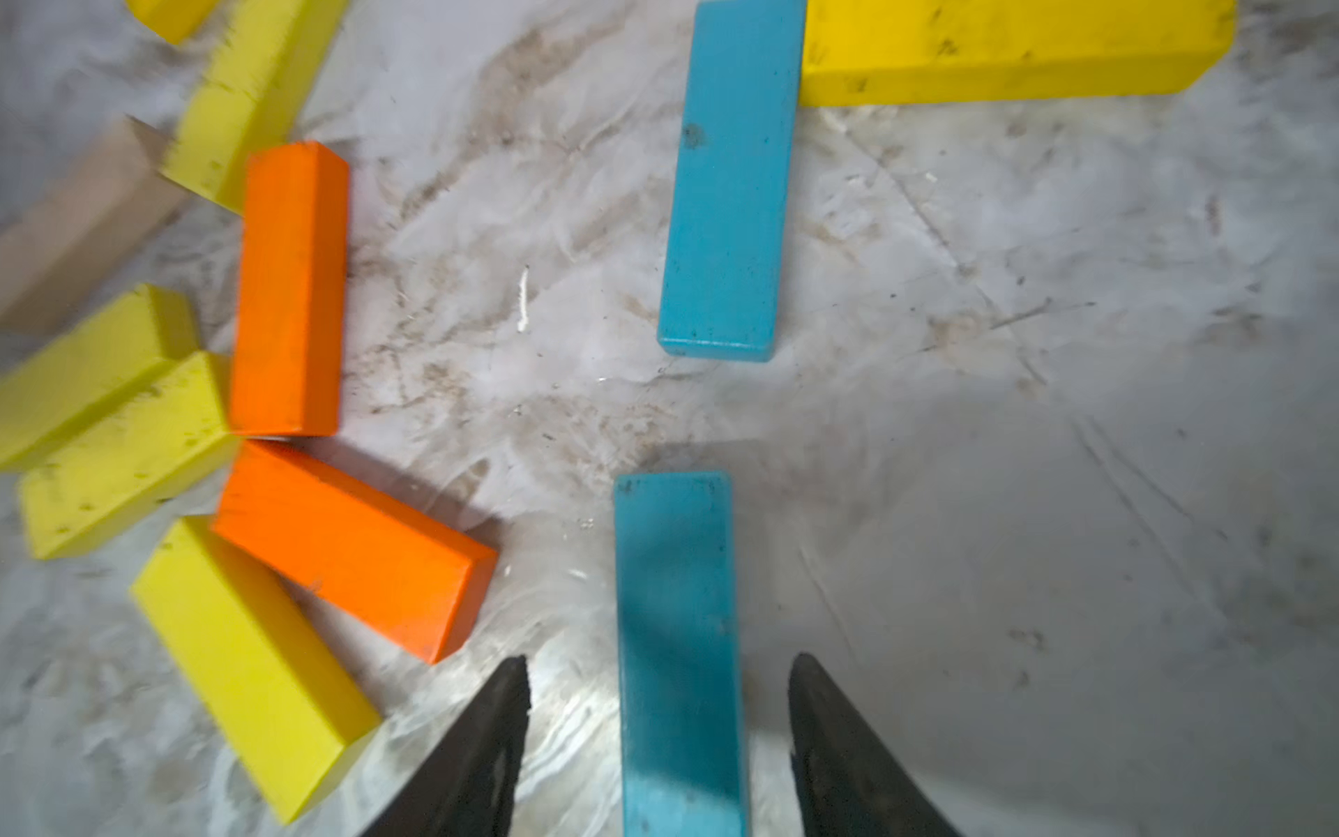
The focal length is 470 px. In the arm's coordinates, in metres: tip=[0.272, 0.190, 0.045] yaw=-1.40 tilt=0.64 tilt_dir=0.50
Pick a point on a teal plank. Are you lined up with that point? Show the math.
Teal plank: pixel (678, 580)
Where the gripper would land if it went straight down: (679, 653)
Gap right in the image ≈ 0.000 m
Gap up in the image ≈ 0.015 m
Image right, in the arm's axes = (cos(yaw), sin(yaw)) = (cos(-1.40), sin(-1.40)) = (0.170, -0.985)
Image up, in the arm's axes = (-sin(yaw), cos(yaw)) = (0.985, 0.170)
Move = gap right × image right + gap up × image up = 0.000 × (0.170, -0.985) + 0.015 × (0.985, 0.170) = (0.015, 0.003) m
Goal = tip + move = (0.272, 0.190) + (0.015, 0.003) = (0.287, 0.193) m
Distance to move = √(0.015² + 0.003²) = 0.015 m
Lined up (within 0.02 m)? 0.015 < 0.02, so yes
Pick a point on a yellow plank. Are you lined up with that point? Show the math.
Yellow plank: pixel (999, 50)
Where the gripper would land if it went straight down: (679, 653)
Gap right in the image ≈ 0.077 m
Gap up in the image ≈ 0.132 m
Image right, in the arm's axes = (cos(yaw), sin(yaw)) = (cos(-1.40), sin(-1.40)) = (0.170, -0.985)
Image up, in the arm's axes = (-sin(yaw), cos(yaw)) = (0.985, 0.170)
Move = gap right × image right + gap up × image up = 0.077 × (0.170, -0.985) + 0.132 × (0.985, 0.170) = (0.143, -0.053) m
Goal = tip + move = (0.272, 0.190) + (0.143, -0.053) = (0.415, 0.137) m
Distance to move = √(0.143² + (-0.053)²) = 0.153 m
Lined up (within 0.02 m)? 0.153 ≥ 0.02, so no
